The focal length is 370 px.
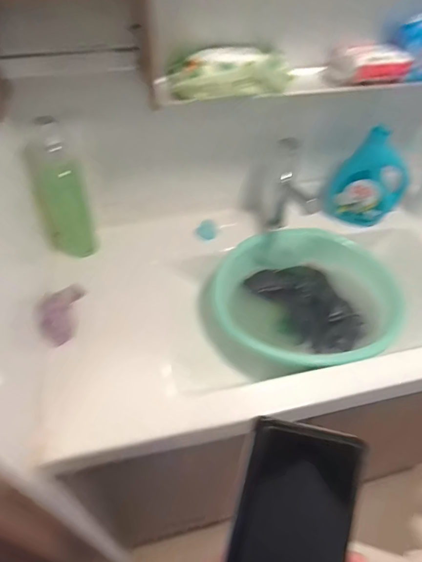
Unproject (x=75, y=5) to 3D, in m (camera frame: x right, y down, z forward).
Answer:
(-0.197, -0.402, 0.543)

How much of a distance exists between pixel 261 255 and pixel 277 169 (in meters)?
0.217

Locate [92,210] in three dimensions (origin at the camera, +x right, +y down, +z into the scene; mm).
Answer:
(-245, -145, 768)

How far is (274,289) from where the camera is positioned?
34.22 inches

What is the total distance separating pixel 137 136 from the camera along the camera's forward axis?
2.422 feet

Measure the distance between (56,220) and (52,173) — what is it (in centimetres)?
9.5

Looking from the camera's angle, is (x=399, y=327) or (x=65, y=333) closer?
(x=65, y=333)

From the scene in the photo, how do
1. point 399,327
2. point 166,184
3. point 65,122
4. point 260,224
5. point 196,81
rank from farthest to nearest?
1. point 260,224
2. point 166,184
3. point 399,327
4. point 65,122
5. point 196,81

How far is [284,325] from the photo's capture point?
86.4 cm

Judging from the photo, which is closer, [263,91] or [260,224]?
[263,91]

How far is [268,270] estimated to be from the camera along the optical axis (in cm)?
86.6

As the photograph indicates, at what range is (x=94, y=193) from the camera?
2.468 ft

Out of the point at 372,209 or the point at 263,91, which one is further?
the point at 372,209

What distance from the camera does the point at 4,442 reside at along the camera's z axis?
482 millimetres

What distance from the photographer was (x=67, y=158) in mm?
687

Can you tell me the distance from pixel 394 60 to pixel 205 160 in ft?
1.297

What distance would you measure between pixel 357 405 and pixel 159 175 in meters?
0.592

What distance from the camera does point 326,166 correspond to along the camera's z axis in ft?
3.054

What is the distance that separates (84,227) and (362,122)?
67.3cm

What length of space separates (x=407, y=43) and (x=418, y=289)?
18.81 inches

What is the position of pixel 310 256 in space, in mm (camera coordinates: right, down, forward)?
(228, -56, 852)

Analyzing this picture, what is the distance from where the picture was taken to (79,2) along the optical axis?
1.783ft

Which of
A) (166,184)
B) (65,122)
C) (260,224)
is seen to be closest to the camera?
(65,122)
